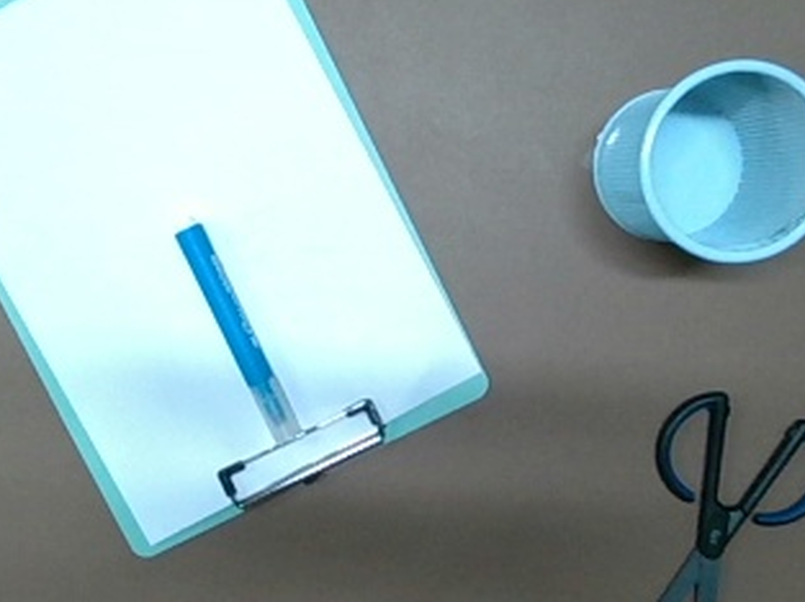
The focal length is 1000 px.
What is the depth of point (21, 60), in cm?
53.6
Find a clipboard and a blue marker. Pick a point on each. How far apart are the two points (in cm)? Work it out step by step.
Clipboard: pixel (104, 86), depth ~ 53.7 cm
Blue marker: pixel (230, 325), depth ~ 53.4 cm
Difference in the image plane ~ 14.6 cm
Depth difference = 53.7 - 53.4 = 0.3 cm
Distance = sqrt(difference in the image plane**2 + depth difference**2) = sqrt(14.6**2 + 0.3**2) = 14.6 cm
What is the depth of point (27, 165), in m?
0.542
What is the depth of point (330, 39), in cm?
53.4
